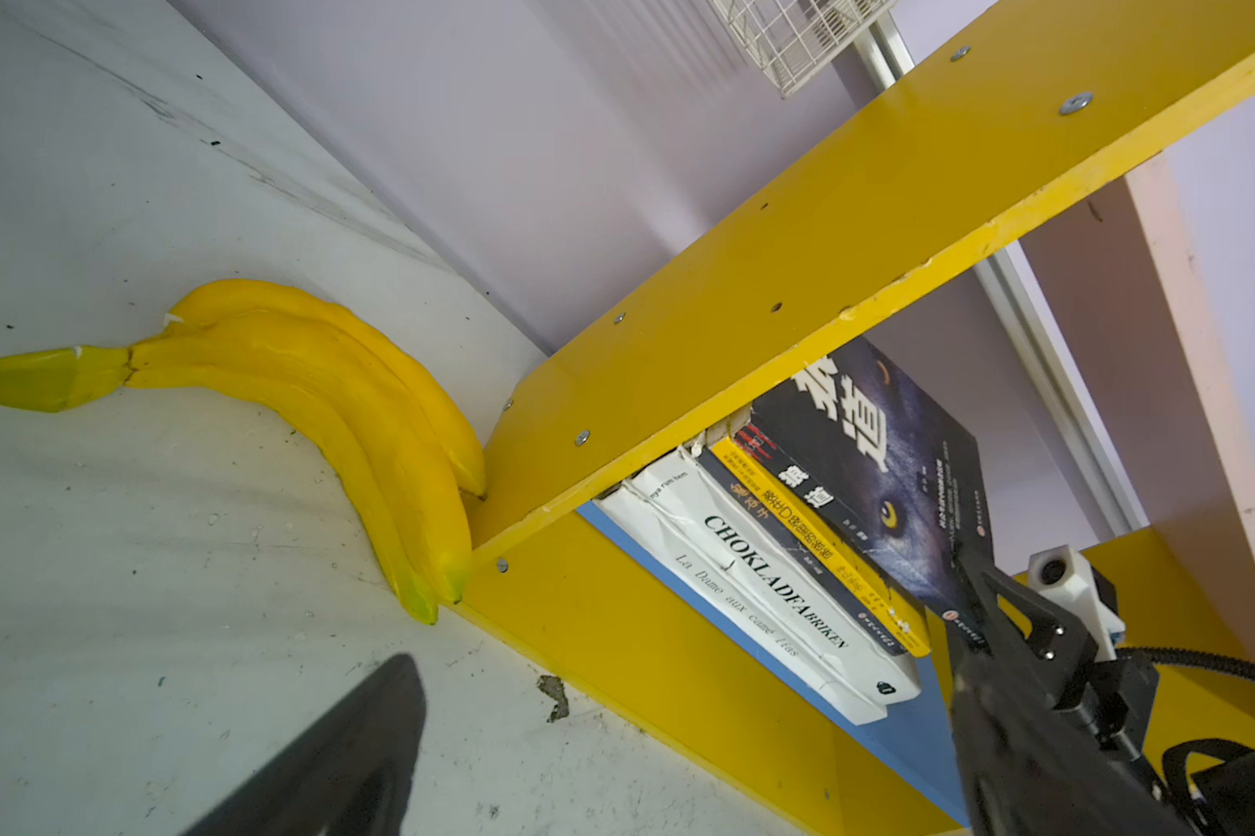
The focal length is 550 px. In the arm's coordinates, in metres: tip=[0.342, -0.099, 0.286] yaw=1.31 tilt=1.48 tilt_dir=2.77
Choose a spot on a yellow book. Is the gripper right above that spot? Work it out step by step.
Yellow book: at (816, 547)
Spot straight below the gripper: below the picture
Error right in the picture ≈ 0.147 m
Error up in the picture ≈ 0.137 m
Picture right, in the arm's axes = (cos(yaw), sin(yaw)) = (cos(1.31), sin(1.31)) = (0.258, 0.966)
Picture up, in the arm's axes = (-sin(yaw), cos(yaw)) = (-0.966, 0.258)
Move = error right * picture right + error up * picture up = 0.147 * (0.258, 0.966) + 0.137 * (-0.966, 0.258) = (-0.094, 0.177) m
New position = tip + move = (0.342, -0.099) + (-0.094, 0.177) = (0.248, 0.078) m
Length of the move = sqrt((-0.094)^2 + 0.177^2) = 0.200 m
Lined up (within 0.02 m)? 0.200 >= 0.02, so no
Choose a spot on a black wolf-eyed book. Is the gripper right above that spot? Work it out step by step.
Black wolf-eyed book: at (883, 470)
Spot straight below the gripper: below the picture
Error right in the picture ≈ 0.162 m
Error up in the picture ≈ 0.176 m
Picture right, in the arm's axes = (cos(yaw), sin(yaw)) = (cos(1.31), sin(1.31)) = (0.258, 0.966)
Picture up, in the arm's axes = (-sin(yaw), cos(yaw)) = (-0.966, 0.258)
Move = error right * picture right + error up * picture up = 0.162 * (0.258, 0.966) + 0.176 * (-0.966, 0.258) = (-0.128, 0.202) m
New position = tip + move = (0.342, -0.099) + (-0.128, 0.202) = (0.214, 0.103) m
Length of the move = sqrt((-0.128)^2 + 0.202^2) = 0.239 m
Lined up (within 0.02 m)? 0.239 >= 0.02, so no
